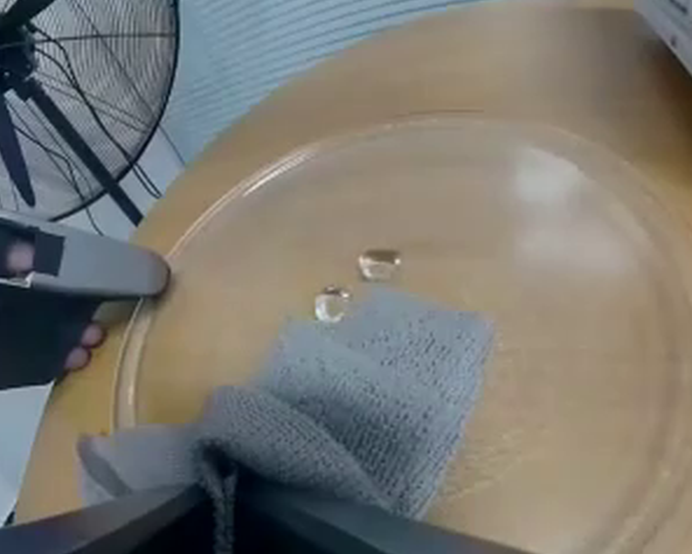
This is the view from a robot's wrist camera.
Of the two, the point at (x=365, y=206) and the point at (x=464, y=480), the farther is the point at (x=365, y=206).
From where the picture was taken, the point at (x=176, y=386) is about 141 mm away.
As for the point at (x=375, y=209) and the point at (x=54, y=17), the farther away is the point at (x=54, y=17).
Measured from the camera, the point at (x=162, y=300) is 181 mm away.
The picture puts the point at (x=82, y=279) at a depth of 129 mm.
